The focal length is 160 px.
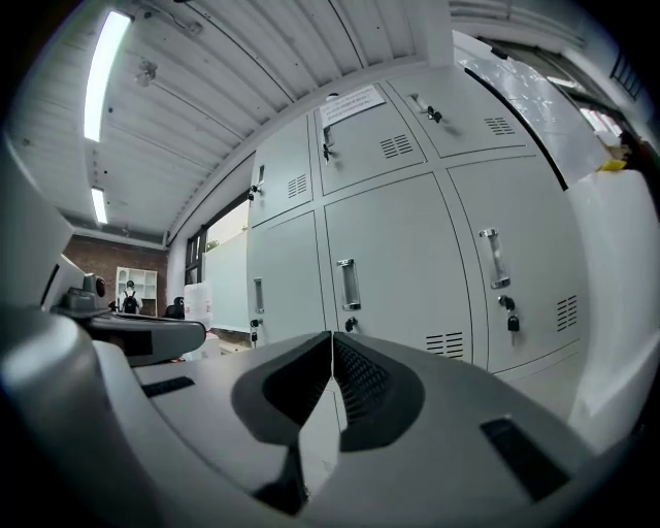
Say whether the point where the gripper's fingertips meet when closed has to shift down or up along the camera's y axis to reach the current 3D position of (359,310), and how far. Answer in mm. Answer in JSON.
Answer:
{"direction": "down", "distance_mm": 51}

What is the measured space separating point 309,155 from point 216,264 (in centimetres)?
269.0

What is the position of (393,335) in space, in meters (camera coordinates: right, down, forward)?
(0.117, 0.145, 0.273)

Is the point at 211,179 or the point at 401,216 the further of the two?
the point at 211,179

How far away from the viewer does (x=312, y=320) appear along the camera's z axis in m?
0.35

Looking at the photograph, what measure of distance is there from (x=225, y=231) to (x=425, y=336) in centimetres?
297.2

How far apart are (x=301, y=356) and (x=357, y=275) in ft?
0.85

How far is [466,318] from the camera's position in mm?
218

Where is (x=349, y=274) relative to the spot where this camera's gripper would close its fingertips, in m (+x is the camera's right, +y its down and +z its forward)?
(0.042, -0.022, 0.223)

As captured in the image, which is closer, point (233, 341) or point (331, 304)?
point (331, 304)

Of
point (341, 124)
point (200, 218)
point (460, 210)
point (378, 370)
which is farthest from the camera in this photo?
point (200, 218)

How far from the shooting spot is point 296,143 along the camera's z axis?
0.47 m

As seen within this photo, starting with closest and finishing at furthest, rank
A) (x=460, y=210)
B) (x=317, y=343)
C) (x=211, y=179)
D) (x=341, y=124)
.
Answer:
(x=317, y=343) < (x=460, y=210) < (x=341, y=124) < (x=211, y=179)

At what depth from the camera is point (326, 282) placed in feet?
1.16

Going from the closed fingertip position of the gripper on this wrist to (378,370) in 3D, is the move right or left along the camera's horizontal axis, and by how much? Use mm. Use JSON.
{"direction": "right", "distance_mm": 28}

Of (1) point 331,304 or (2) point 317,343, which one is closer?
(2) point 317,343

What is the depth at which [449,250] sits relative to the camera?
24.7 cm

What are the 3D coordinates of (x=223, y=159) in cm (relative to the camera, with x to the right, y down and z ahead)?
(-150.2, -139.1, 166.2)

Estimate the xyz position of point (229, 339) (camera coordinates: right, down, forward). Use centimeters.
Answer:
(-152.2, 117.3, 191.3)

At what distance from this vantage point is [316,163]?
1.365 ft

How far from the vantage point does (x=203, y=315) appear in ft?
3.83

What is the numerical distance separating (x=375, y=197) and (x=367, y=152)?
13.9 centimetres

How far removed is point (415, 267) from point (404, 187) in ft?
0.56

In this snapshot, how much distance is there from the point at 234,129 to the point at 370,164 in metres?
2.01

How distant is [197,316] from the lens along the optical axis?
112.1 centimetres

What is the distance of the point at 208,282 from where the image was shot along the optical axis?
133.8cm

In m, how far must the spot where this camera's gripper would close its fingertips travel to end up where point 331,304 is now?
0.24
